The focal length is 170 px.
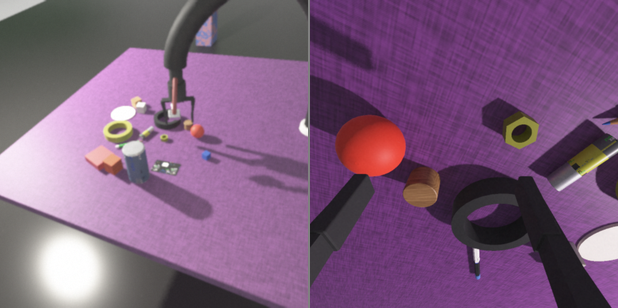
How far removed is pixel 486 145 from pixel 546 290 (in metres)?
0.38

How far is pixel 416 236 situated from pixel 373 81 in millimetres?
205

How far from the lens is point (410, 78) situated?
0.416 ft

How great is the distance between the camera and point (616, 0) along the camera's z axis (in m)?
0.10

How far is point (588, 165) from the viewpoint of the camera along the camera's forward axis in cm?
14.7

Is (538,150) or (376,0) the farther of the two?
(538,150)

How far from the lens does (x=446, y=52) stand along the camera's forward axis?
11.7 cm

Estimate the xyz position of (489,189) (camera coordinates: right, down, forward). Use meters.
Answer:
(0.026, 0.035, 0.165)

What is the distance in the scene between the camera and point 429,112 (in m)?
0.14

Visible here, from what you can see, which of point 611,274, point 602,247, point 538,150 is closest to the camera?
point 538,150

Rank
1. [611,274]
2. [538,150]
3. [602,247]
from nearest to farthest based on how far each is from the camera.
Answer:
[538,150]
[602,247]
[611,274]

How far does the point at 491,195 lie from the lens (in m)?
0.16

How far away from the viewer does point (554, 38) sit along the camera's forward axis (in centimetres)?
11.2

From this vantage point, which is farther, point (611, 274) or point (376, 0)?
point (611, 274)

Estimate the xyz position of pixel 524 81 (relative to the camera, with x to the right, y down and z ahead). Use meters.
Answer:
(0.046, -0.055, 0.127)

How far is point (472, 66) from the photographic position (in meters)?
0.12

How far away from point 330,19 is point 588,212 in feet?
1.02

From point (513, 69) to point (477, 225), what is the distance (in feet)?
0.62

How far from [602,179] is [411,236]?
25.0 cm

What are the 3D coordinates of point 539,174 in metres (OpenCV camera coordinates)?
(0.081, 0.022, 0.176)

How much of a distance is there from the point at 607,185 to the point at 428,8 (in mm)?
236

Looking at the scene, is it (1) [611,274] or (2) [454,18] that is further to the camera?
(1) [611,274]

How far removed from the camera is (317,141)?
6.18 inches
